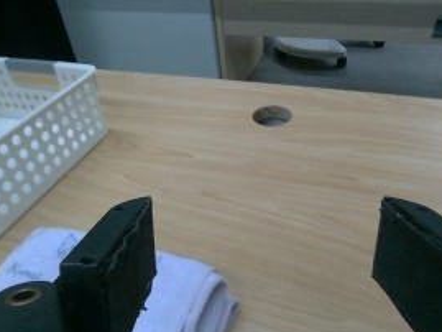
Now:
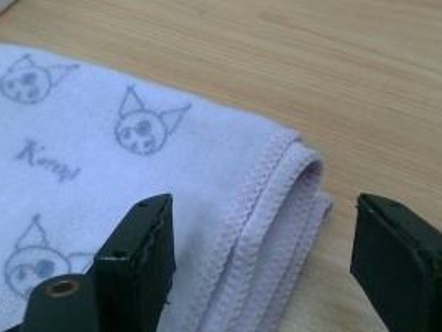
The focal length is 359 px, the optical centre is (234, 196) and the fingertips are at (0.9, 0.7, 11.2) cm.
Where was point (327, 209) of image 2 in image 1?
[235, 305]
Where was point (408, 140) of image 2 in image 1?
[282, 263]
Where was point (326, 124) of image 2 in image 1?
[238, 257]
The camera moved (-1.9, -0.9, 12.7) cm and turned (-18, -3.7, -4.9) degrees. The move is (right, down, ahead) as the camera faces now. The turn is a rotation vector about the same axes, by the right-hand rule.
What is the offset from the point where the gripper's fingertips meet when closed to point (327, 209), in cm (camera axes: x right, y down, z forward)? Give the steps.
In image 1: (235, 305)
Lens distortion: small
Without the rotation = (235, 305) rotated by (18, 3.7, 4.9) degrees = (254, 190)
Parallax in x = 254 - 327 = -73 px
Pixels from centre = 254 - 234 = 20 px
Depth = (focal length * move right - pixels from centre * move ahead) / parallax = (359 * (-1.9) - 20 * 12.7) / (-73) = (-682.1 - 254) / (-73) = -936.1 / (-73) = 12.8 cm
Right of the camera = (x - centre x) * depth / focal length = (327 - 234) * 12.8 / 359 = 3.3 cm
Down from the camera = (y - centre y) * depth / focal length = (209 - 196) * 12.8 / 359 = 0.5 cm
Offset = (right, down, depth) - fingertips = (3.3, 0.5, 12.8) - (0.9, 0.7, 11.2) = (2.4, -0.2, 1.6) cm
Would the fingertips close on that exact spot? no
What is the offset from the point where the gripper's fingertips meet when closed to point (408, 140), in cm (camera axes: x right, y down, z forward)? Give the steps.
In image 1: (282, 263)
Lens distortion: small
Without the rotation = (282, 263) rotated by (18, 3.7, 4.9) degrees = (304, 154)
Parallax in x = 304 - 408 = -104 px
Pixels from centre = 304 - 234 = 70 px
Depth = (focal length * move right - pixels from centre * move ahead) / parallax = (359 * (-1.9) - 70 * 12.7) / (-104) = (-682.1 - 889) / (-104) = -1571.1 / (-104) = 15.1 cm
Right of the camera = (x - centre x) * depth / focal length = (408 - 234) * 15.1 / 359 = 7.3 cm
Down from the camera = (y - centre y) * depth / focal length = (140 - 196) * 15.1 / 359 = -2.4 cm
Offset = (right, down, depth) - fingertips = (7.3, -2.4, 15.1) - (0.9, 0.7, 11.2) = (6.4, -3.1, 3.9) cm
Would the fingertips close on that exact spot? no
